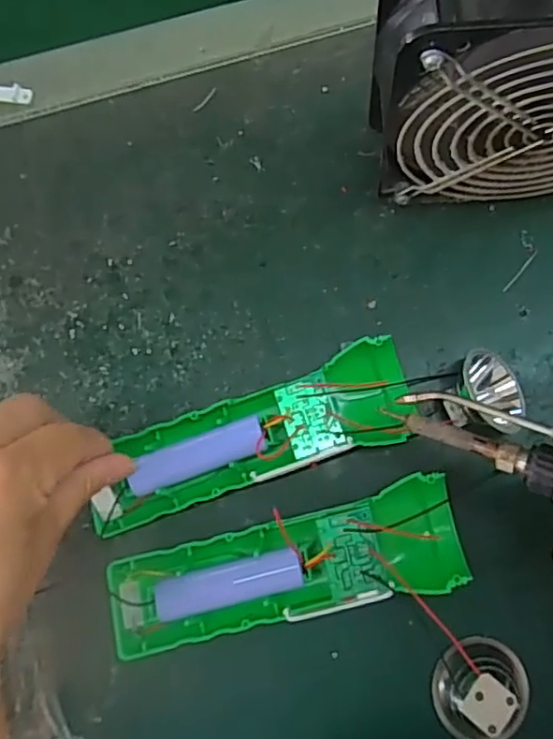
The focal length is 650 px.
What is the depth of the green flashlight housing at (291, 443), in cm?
31.1
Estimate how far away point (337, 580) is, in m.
0.28
